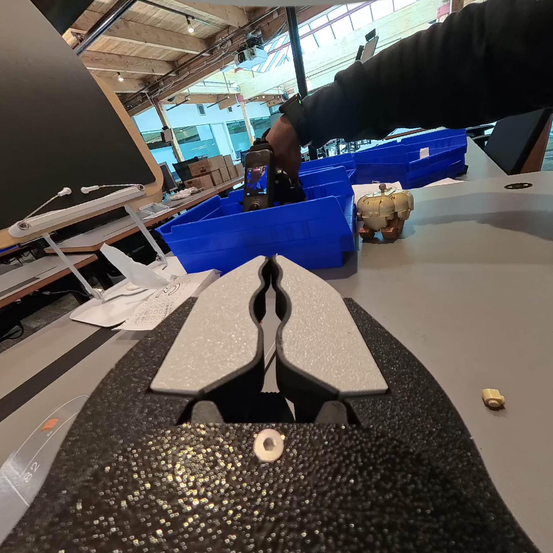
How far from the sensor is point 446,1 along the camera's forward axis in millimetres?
4131

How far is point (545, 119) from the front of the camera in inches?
25.64

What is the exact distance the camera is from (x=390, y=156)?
746 mm

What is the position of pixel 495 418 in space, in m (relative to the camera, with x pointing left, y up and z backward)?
(-0.130, -0.084, -0.148)

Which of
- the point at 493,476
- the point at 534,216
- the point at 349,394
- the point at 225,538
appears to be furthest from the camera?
the point at 534,216

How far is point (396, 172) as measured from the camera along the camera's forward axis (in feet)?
2.429

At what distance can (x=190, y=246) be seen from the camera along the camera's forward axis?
1.261 ft

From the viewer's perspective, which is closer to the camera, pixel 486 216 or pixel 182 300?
pixel 182 300

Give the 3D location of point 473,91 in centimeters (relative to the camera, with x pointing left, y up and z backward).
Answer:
(-22.4, 21.2, -28.6)

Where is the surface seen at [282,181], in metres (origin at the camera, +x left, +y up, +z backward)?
(-0.007, 0.152, -0.390)

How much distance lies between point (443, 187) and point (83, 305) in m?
0.751

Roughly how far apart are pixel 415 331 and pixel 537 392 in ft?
0.256

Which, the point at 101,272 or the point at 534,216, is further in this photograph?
the point at 101,272

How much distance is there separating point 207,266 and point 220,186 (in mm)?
2269

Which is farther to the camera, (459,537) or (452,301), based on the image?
(452,301)

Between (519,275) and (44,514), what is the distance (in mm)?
348

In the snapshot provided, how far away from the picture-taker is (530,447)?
5.22 inches

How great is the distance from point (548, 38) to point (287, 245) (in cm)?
31.5

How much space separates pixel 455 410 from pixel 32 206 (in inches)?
20.96

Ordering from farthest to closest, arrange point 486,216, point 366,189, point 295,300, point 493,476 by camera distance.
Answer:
point 366,189 > point 486,216 > point 493,476 > point 295,300

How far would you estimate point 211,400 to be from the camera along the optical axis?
62mm

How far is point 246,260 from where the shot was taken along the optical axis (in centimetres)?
37.5

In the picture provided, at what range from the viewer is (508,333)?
0.194 metres
